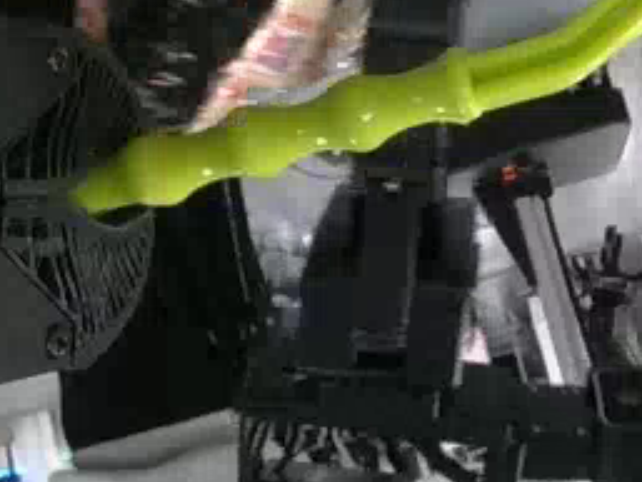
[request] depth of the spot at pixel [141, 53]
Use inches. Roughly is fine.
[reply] Somewhere near 8 in.
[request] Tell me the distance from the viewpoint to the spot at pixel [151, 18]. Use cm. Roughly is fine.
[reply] The spot at pixel [151, 18] sits about 21 cm away.
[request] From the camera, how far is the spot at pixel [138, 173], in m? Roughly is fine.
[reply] Estimated at 0.19 m.
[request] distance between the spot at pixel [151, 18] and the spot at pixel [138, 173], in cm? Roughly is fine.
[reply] roughly 4 cm
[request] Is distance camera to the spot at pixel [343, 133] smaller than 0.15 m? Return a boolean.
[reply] False
